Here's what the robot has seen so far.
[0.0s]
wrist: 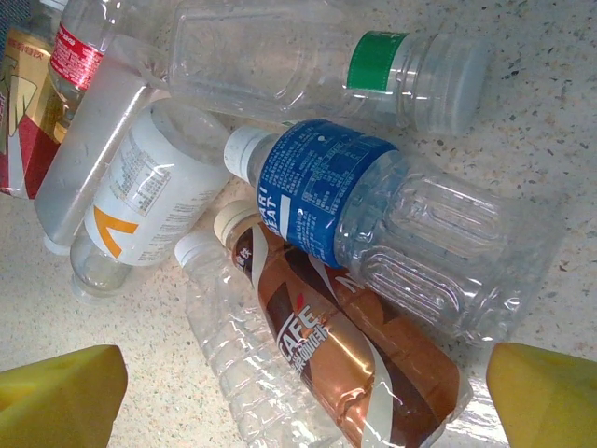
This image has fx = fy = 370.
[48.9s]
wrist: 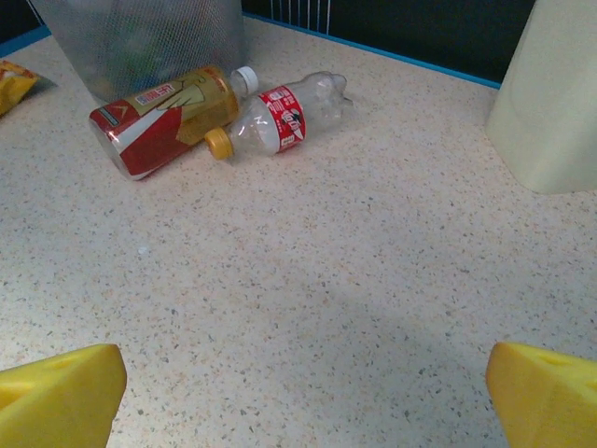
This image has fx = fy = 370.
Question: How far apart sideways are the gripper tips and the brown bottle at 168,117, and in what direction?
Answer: 13.2 cm left.

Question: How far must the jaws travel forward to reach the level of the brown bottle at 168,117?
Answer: 29.9 cm.

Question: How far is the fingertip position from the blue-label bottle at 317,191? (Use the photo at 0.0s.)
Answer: 7.7 cm.

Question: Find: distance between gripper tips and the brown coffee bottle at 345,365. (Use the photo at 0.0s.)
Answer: 6.8 cm.

